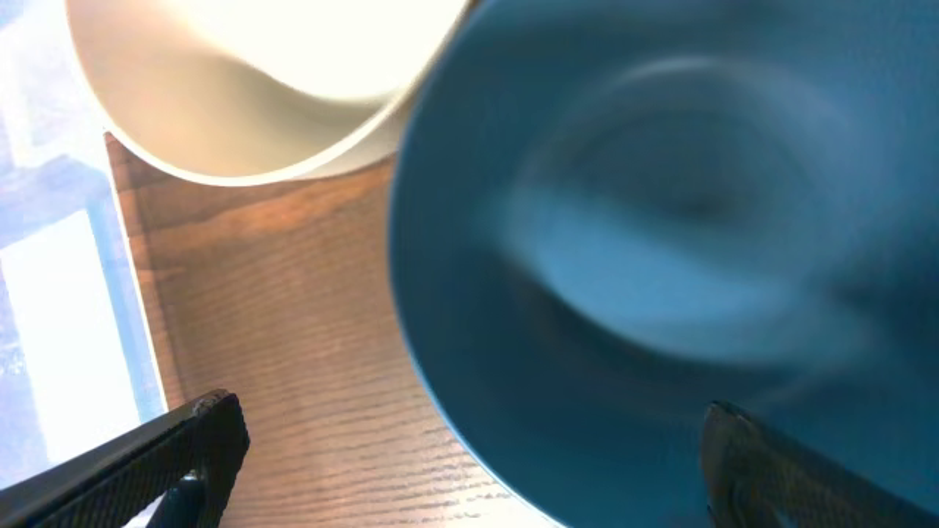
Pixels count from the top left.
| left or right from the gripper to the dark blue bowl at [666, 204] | Right |
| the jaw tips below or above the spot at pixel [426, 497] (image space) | Above |
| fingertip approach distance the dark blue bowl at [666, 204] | 10 centimeters |
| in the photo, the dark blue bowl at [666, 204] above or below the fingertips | Above |
